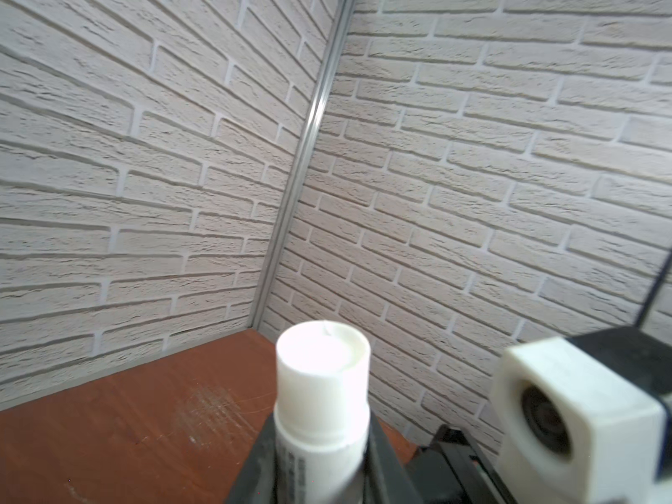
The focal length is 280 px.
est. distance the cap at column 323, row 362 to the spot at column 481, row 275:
0.64 meters
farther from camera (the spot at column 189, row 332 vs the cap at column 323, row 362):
the spot at column 189, row 332
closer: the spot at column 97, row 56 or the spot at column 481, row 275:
the spot at column 97, row 56
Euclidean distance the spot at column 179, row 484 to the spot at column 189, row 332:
0.36 meters
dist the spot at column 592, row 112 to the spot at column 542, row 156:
0.09 meters
